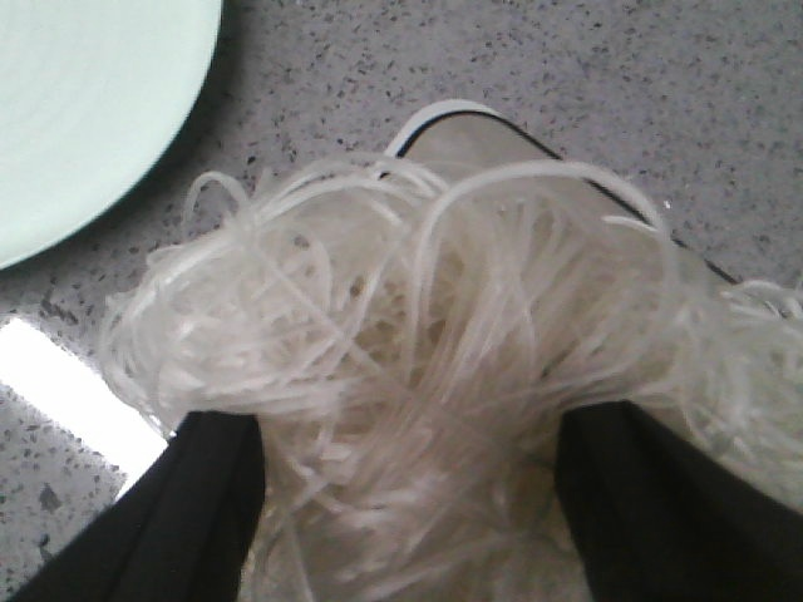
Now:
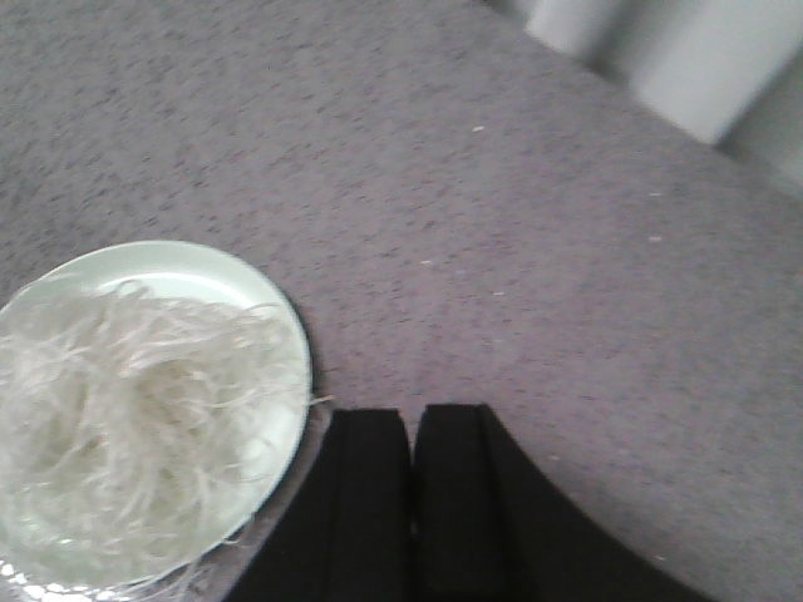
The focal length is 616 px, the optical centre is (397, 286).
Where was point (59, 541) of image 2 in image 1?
out of view
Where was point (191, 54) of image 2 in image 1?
out of view
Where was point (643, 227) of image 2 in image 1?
out of view
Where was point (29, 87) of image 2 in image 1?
out of view
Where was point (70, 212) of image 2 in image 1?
out of view
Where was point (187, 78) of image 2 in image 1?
out of view
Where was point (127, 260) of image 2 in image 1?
out of view
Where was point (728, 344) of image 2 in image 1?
out of view
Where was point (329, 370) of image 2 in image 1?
out of view
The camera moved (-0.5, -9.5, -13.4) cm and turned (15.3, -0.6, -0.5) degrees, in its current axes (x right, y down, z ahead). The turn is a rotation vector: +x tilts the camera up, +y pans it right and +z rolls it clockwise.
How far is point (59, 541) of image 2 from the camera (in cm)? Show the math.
In image 1: out of view, so can't triangulate
Depth by eye ≈ 31.0 cm
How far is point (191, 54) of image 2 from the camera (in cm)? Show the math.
In image 1: out of view, so can't triangulate
Depth by eye ≈ 45.1 cm
